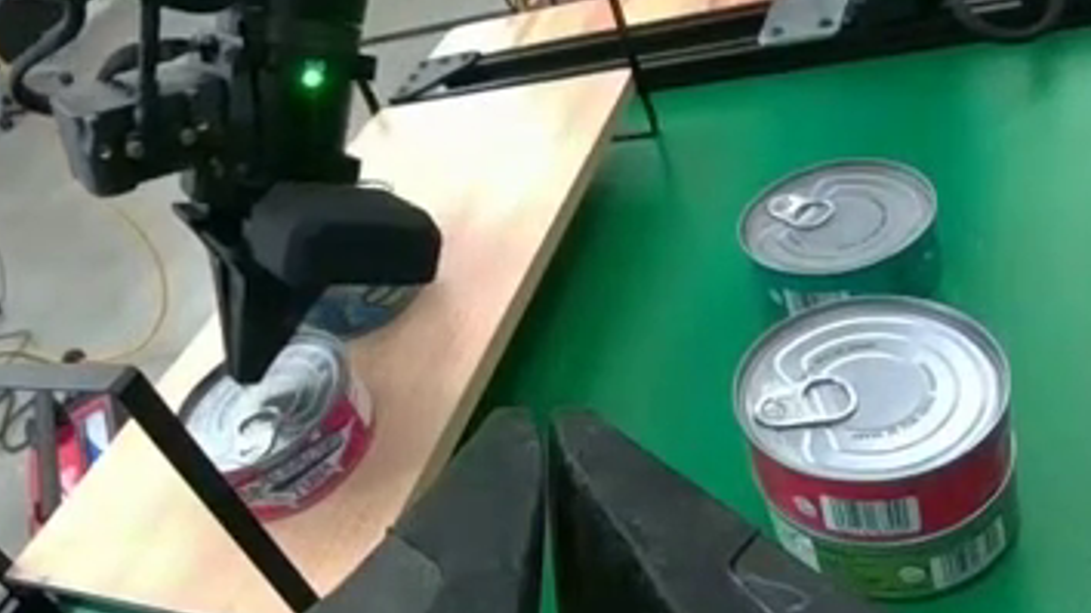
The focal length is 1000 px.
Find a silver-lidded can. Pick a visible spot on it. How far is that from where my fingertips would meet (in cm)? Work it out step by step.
Where the fingertips would meet: pixel (545, 448), depth ≈ 11.0 cm
Silver-lidded can: pixel (836, 229), depth ≈ 44.6 cm
Forward = object depth - fingertip depth = 44.6 - 11.0 = 33.6 cm
Right of the fingertips ≈ 16.2 cm
Down from the fingertips ≈ -3.9 cm
Distance = sqrt(forward^2 + right^2 + down^2) = sqrt(33.6^2 + 16.2^2 + (-3.9)^2) = 37.5 cm
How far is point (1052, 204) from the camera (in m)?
0.448
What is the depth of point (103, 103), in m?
0.352
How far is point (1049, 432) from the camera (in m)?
0.360
